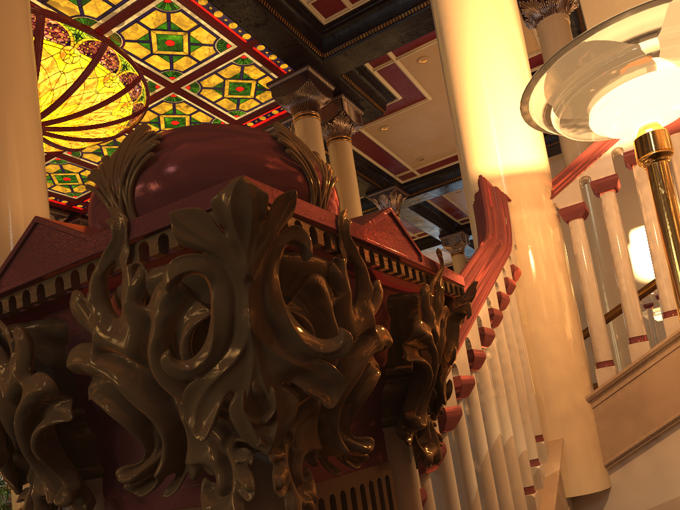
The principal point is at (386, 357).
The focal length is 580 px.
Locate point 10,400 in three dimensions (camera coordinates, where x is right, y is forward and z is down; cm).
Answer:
(-34, 53, 4)

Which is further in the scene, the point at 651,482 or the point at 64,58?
the point at 64,58

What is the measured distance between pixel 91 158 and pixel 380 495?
33.7 feet

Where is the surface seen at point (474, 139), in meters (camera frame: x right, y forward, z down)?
(0.34, 2.28, -0.86)

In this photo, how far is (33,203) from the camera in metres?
3.78

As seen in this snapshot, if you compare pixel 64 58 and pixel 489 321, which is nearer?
pixel 489 321

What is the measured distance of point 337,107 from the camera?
8082 mm

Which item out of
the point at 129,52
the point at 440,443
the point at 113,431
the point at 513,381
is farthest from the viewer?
the point at 129,52

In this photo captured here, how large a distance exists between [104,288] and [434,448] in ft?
1.42

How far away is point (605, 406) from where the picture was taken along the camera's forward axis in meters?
2.13

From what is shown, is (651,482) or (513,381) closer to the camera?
(513,381)

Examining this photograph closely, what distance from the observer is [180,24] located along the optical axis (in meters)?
6.67

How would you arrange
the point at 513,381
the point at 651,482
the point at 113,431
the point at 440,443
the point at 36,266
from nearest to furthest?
the point at 36,266
the point at 113,431
the point at 440,443
the point at 513,381
the point at 651,482

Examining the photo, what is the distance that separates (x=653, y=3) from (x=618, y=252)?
108cm

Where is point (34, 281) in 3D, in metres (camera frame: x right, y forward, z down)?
(-0.31, 0.50, -0.07)

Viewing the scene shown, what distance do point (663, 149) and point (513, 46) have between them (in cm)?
118

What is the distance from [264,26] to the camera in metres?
6.53

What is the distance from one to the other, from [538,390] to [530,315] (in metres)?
0.28

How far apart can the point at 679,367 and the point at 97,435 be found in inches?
77.2

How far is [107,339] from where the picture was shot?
0.46 metres

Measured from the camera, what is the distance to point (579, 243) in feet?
7.27

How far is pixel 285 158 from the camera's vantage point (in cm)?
62

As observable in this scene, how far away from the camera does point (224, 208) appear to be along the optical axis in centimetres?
39
